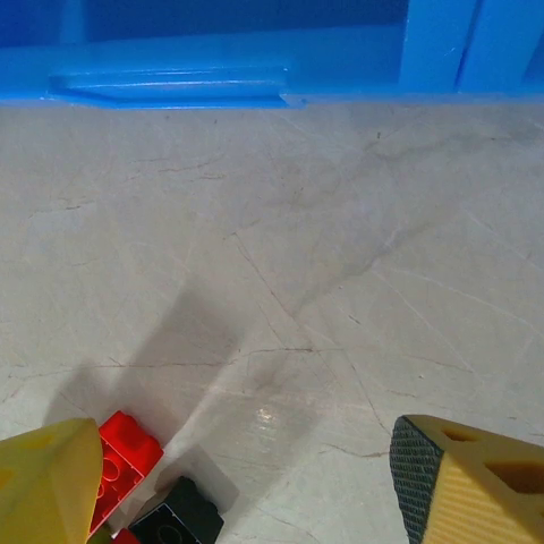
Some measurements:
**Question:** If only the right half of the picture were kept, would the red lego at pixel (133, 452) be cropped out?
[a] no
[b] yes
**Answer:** b

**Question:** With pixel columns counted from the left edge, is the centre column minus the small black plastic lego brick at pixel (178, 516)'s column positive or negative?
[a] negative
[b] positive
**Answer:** b

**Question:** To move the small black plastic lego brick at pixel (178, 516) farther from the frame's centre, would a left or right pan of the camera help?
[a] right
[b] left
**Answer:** a

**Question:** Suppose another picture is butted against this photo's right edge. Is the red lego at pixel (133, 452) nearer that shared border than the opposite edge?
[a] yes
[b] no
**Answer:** b

